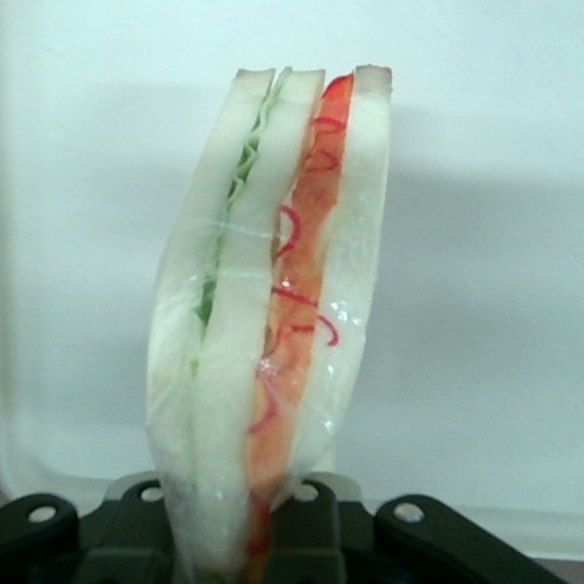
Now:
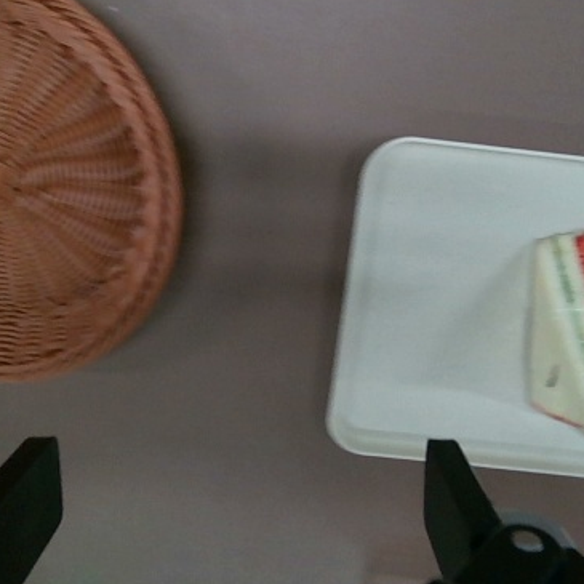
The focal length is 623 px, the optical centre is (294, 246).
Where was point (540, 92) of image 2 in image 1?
out of view
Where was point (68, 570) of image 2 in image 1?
out of view
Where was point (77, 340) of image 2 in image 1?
out of view
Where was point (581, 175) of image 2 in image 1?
[412, 2]
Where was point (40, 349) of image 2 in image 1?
out of view
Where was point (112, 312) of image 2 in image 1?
out of view
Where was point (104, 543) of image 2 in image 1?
out of view
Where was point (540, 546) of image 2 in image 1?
on the gripper
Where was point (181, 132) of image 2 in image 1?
out of view
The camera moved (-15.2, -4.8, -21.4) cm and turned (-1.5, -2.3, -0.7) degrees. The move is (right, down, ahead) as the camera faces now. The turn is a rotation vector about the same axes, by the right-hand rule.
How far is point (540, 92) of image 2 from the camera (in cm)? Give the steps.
In image 1: out of view, so can't triangulate
Depth by eye ≈ 43.3 cm
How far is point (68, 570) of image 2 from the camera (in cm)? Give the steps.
In image 1: out of view, so can't triangulate
Depth by eye ≈ 58.6 cm
